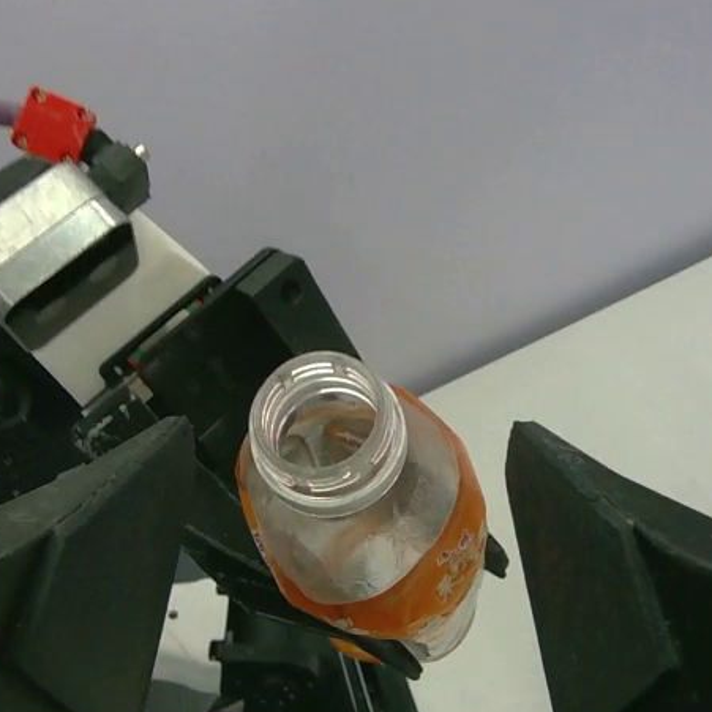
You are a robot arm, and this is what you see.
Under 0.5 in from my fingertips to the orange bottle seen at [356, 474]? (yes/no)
no
